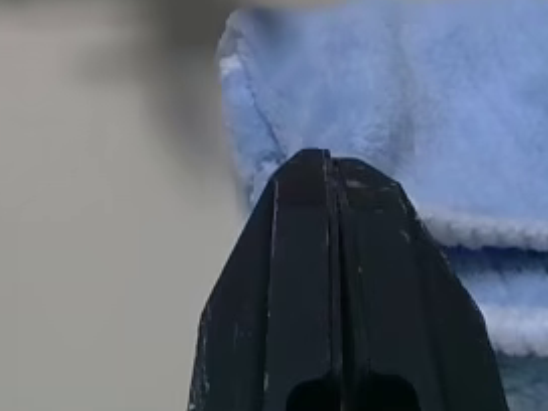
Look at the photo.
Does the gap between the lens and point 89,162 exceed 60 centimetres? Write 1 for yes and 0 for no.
0
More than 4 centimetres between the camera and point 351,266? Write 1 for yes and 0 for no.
1
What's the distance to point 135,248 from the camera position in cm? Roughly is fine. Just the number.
23
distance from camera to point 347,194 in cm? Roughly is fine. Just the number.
11
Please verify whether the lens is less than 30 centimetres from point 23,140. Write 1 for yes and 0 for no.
1
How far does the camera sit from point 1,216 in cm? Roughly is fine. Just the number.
23
